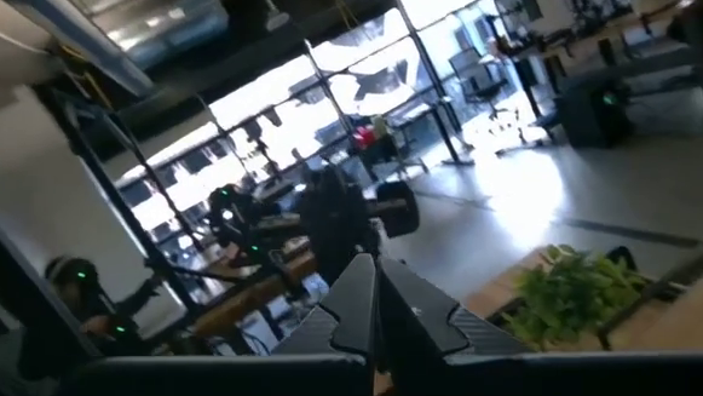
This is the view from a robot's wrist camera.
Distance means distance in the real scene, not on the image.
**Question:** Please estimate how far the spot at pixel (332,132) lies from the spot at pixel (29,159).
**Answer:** About 2.73 m

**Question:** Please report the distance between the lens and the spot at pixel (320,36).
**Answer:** About 4.04 m

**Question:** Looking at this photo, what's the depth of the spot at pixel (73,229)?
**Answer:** About 3.33 m

